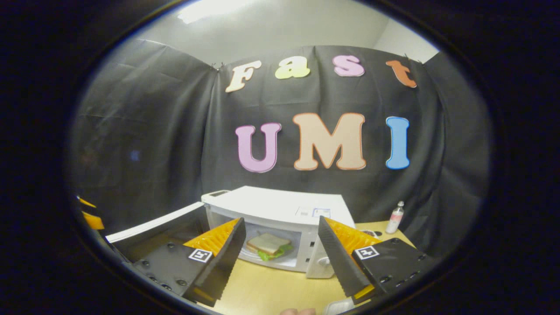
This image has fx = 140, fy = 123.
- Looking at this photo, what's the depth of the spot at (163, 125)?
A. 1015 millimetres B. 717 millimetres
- B
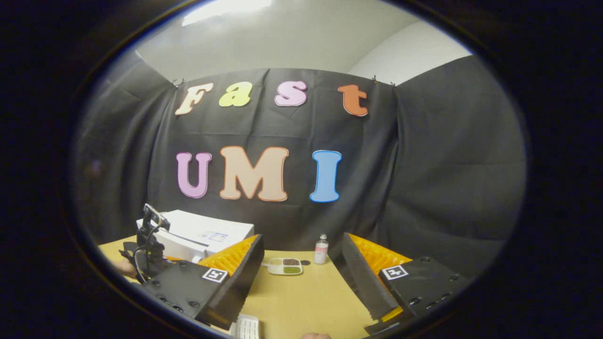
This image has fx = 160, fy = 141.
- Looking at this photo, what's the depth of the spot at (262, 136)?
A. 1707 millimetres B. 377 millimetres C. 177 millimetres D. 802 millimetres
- D
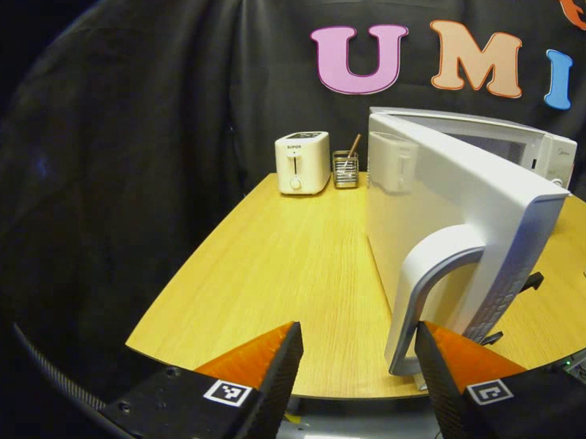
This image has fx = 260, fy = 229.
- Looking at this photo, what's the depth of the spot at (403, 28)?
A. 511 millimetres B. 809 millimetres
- A
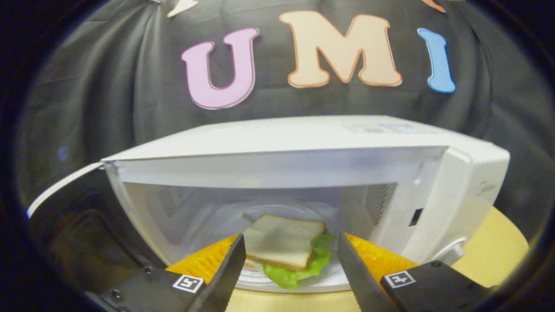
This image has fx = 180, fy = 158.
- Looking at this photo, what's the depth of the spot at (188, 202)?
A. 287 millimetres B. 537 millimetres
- A
